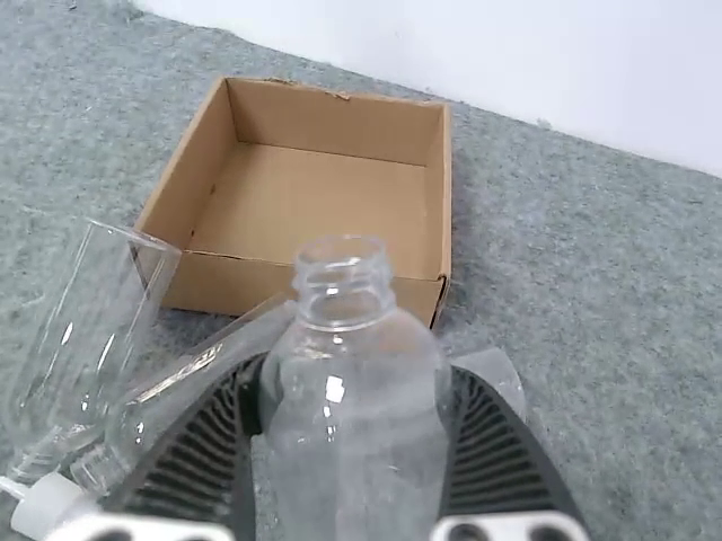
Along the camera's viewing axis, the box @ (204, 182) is 0.326 metres out.
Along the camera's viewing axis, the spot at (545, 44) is 0.393 metres out.
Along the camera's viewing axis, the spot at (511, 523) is 0.074 metres out.
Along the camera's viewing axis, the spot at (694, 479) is 0.246 metres out.
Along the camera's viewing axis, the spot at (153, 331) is 0.271 metres out.
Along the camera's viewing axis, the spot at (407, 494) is 0.113 metres out.
